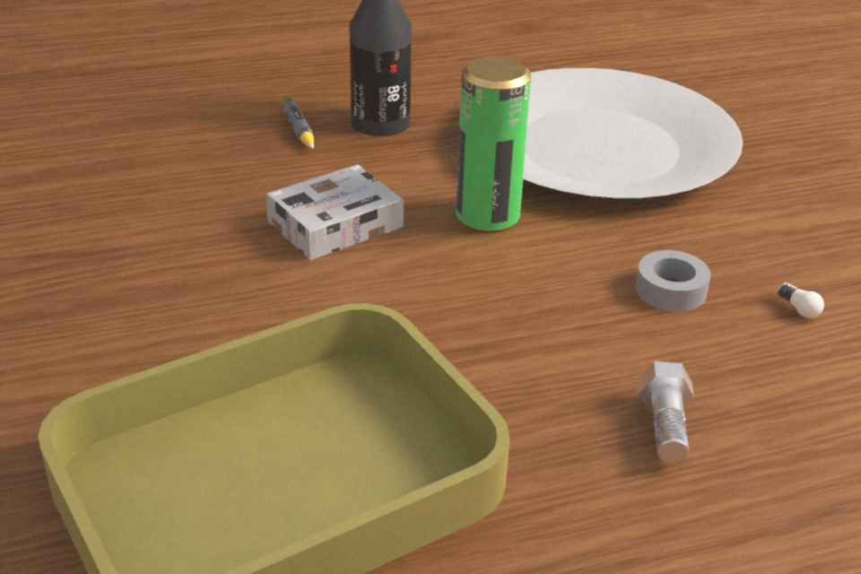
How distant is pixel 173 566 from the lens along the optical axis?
0.630 metres

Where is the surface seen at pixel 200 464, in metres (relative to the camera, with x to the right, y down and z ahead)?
(-0.141, 0.109, 0.696)

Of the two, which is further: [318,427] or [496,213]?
[496,213]

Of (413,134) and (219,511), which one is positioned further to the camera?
(413,134)

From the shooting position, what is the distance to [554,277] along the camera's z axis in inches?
34.34

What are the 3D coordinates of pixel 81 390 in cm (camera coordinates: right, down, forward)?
(-23.2, 6.9, 75.3)

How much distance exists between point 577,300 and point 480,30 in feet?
1.662

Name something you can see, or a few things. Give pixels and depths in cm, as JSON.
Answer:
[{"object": "box", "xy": [334, 211], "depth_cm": 89.2}, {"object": "marker", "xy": [297, 121], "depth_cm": 104.4}]

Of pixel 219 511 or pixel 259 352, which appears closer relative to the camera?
pixel 219 511

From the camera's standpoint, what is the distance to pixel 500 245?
907 millimetres

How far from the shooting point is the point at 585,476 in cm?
69.9

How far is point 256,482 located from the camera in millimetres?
684

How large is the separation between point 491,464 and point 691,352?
0.721 feet

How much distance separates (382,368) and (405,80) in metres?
0.355

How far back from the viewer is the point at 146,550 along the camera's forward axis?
25.17 inches

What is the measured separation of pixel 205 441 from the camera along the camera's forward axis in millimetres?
712

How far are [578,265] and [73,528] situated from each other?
1.429 ft

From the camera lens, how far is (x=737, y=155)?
99.1 cm
